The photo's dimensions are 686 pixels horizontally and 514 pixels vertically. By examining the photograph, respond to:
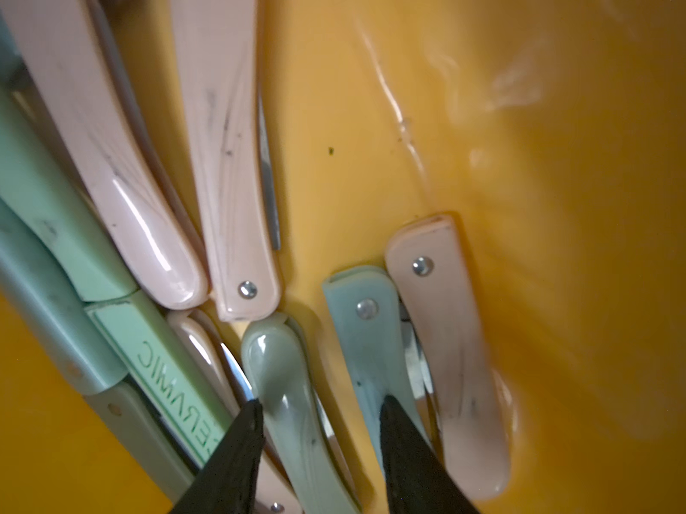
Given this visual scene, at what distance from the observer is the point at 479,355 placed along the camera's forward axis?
9.6 cm

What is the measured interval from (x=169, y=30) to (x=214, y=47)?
0.020m

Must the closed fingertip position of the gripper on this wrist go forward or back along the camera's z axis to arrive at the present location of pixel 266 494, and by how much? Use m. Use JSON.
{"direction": "forward", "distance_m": 0.019}

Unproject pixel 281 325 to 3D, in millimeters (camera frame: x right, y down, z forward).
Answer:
(-21, 21, 94)

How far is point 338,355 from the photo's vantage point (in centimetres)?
10.5

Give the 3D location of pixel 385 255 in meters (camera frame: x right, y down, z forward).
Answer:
(0.012, 0.000, 0.089)

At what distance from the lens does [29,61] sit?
0.201 feet

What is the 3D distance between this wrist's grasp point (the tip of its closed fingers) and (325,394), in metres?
0.016

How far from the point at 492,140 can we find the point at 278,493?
0.140m

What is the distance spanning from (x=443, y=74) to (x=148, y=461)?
153 mm

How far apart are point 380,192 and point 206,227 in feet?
0.173

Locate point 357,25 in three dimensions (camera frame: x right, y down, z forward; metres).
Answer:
(0.004, -0.057, 0.076)

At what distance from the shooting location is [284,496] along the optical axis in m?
0.116

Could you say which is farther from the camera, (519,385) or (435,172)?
(519,385)

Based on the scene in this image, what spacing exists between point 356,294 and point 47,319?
0.300 feet

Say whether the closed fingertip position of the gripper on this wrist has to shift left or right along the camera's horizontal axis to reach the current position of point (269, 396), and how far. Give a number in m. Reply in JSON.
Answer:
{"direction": "left", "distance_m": 0.018}

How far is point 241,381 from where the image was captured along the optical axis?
0.337ft

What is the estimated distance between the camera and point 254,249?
84 mm

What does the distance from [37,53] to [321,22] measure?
70 millimetres

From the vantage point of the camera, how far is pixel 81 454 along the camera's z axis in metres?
0.089

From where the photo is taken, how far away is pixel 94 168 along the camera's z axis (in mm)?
71

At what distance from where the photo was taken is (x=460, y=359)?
3.79 inches

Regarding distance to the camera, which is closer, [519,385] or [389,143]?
[389,143]

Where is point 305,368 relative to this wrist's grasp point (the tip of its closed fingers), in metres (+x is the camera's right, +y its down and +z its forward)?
(-0.005, -0.014, 0.003)
